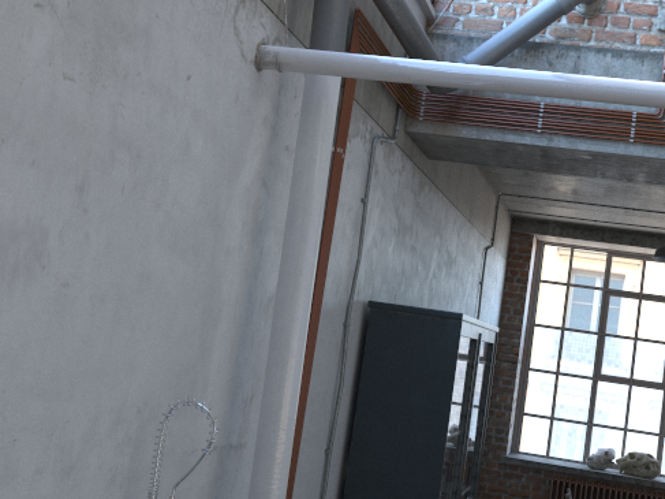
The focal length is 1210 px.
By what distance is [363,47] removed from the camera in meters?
6.25

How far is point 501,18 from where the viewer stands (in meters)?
7.83

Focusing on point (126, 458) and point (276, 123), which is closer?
point (126, 458)

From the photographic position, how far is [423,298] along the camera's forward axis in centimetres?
946

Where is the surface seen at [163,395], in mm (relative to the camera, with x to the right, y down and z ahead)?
(-575, 494, 4178)

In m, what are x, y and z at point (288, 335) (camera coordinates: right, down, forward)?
(-0.17, 0.33, 4.78)

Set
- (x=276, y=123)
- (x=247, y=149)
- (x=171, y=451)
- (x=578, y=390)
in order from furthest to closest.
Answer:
(x=578, y=390) > (x=276, y=123) > (x=247, y=149) > (x=171, y=451)

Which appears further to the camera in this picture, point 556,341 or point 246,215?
point 556,341

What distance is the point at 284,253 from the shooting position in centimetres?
483

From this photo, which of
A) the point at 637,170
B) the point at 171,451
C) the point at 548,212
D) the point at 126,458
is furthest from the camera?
the point at 548,212

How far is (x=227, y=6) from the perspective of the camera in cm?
428

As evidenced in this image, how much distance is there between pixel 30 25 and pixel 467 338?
517 cm

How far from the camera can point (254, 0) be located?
15.0 ft

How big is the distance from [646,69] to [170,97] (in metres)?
4.43

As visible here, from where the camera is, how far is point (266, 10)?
4.72 m

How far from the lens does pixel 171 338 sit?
13.7 feet

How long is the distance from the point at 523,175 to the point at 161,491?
8.39m

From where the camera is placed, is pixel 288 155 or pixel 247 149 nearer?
pixel 247 149

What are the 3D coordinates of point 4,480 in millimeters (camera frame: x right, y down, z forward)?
(-834, 585, 3153)

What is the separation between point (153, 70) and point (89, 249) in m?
0.63

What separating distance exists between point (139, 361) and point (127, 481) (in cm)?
39

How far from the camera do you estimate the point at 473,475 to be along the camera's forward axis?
29.9 feet

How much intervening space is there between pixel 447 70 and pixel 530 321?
12.3m
